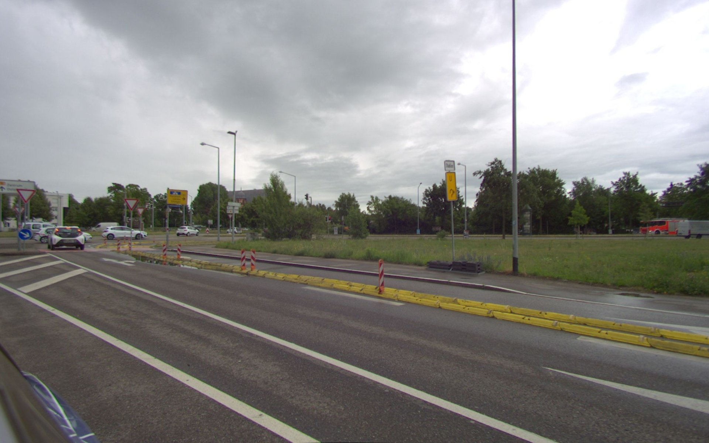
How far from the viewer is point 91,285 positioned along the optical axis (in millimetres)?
9027

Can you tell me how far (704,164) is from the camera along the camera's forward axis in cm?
5088

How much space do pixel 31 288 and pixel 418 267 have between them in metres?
10.9

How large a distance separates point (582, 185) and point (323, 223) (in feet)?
211

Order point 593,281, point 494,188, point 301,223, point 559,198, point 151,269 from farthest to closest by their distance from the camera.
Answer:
1. point 559,198
2. point 494,188
3. point 301,223
4. point 151,269
5. point 593,281

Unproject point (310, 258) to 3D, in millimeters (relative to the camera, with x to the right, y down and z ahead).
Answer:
(-1735, 1703, 16638)

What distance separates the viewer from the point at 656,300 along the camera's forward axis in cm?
766

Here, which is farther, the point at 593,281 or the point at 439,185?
the point at 439,185

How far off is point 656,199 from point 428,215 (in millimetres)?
46441

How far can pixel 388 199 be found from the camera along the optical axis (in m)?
73.4

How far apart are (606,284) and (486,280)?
292 cm

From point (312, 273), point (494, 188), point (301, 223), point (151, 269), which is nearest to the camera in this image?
point (312, 273)

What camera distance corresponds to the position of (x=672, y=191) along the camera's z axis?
7693 centimetres

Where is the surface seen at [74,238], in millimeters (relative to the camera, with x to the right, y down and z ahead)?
(-17349, 1133, 23310)

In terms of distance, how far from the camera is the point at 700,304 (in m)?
7.23

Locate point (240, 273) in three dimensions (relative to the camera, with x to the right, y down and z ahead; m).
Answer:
(-3.60, 1.73, 12.22)

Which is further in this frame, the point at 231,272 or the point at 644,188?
the point at 644,188

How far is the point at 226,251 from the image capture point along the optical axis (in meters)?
22.3

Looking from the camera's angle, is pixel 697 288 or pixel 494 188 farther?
pixel 494 188

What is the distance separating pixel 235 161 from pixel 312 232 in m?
11.0

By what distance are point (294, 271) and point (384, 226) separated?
66.6 metres

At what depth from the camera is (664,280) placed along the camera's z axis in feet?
28.7

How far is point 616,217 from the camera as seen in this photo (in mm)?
77325
